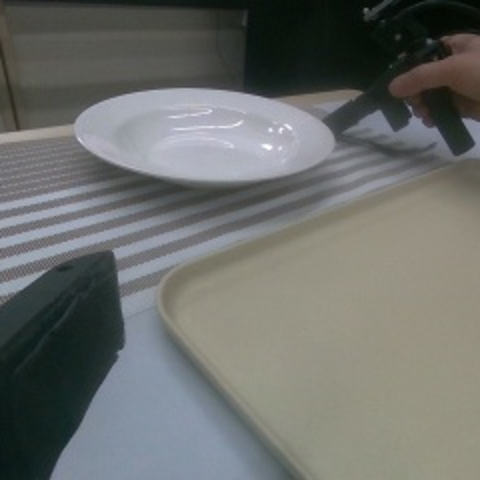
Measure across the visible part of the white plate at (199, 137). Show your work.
True size ≈ 20.7 cm
Edges: (74, 128), (333, 147)
Apparent size = √((333 − 74)² + (147 − 128)²) = 260 px
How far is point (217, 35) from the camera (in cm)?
169.7
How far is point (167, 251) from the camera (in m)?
0.27
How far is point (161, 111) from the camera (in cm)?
41.5
